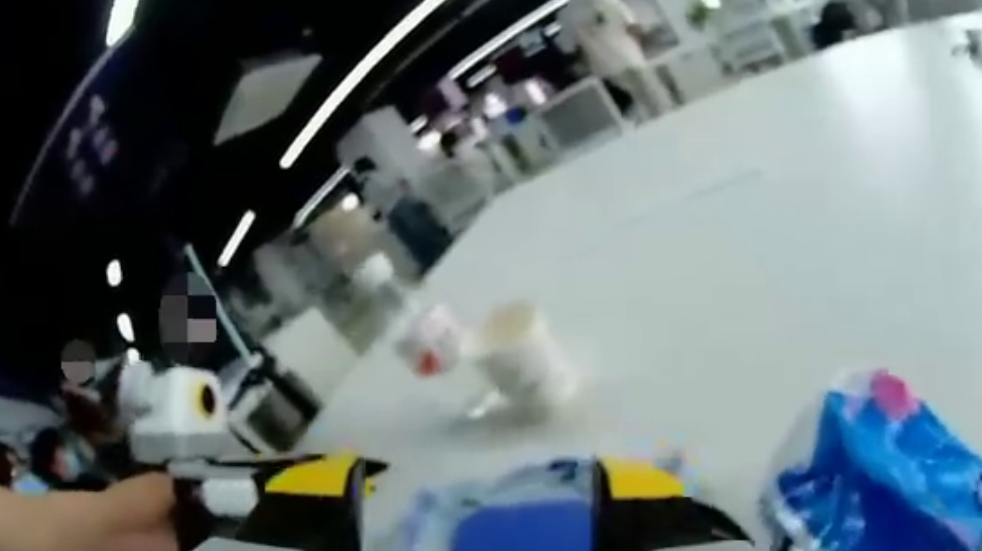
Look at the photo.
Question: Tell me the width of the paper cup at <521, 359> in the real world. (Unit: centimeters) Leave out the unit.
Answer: 5.8

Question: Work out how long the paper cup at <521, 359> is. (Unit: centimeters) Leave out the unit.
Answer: 9.0

